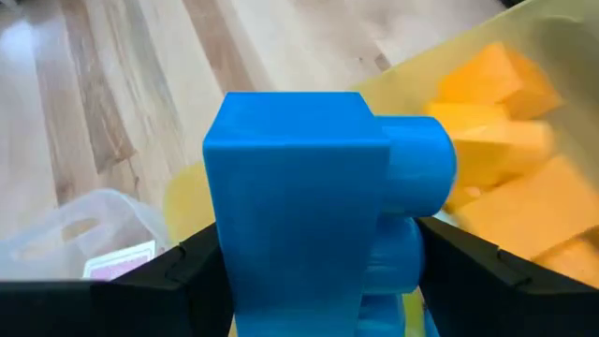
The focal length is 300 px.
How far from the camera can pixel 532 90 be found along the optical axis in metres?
0.16

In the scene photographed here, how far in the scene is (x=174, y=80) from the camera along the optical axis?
0.918 feet

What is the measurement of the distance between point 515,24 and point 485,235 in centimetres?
11.6

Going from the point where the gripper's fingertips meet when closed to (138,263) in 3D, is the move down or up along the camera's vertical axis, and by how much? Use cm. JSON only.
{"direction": "down", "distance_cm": 4.3}

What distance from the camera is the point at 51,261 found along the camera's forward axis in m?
0.25

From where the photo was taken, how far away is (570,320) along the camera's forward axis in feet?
0.16

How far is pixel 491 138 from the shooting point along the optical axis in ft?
0.48

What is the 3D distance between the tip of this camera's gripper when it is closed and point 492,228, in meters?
0.10

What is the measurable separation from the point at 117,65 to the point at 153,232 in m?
0.22

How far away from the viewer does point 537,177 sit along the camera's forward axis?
160 mm

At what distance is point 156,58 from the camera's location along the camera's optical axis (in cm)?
29.3

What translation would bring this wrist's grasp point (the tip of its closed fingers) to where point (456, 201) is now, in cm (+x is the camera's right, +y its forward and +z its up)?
(7.7, 6.2, 0.1)

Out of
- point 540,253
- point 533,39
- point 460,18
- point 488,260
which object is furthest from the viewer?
point 460,18

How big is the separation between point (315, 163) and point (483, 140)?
122mm

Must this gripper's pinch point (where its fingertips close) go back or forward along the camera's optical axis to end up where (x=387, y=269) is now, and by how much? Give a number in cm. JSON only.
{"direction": "back", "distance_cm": 2.6}

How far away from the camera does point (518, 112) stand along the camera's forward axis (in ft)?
0.53

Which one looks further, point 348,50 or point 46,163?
point 46,163

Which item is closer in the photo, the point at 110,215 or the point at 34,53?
the point at 110,215

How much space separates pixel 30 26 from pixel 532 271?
19.52 inches

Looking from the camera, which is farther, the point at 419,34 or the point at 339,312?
the point at 419,34

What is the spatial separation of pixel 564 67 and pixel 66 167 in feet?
1.28

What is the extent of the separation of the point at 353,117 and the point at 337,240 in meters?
0.03

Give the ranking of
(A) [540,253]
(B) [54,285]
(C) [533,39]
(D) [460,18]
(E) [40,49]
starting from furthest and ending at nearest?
(E) [40,49] → (D) [460,18] → (C) [533,39] → (A) [540,253] → (B) [54,285]

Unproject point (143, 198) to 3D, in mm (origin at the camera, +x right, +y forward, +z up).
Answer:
(-130, 251, -24)

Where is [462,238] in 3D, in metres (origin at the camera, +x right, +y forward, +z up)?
(0.043, 0.081, -0.018)

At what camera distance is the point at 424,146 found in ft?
0.24

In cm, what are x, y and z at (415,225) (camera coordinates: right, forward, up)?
(3.4, 8.9, -1.6)
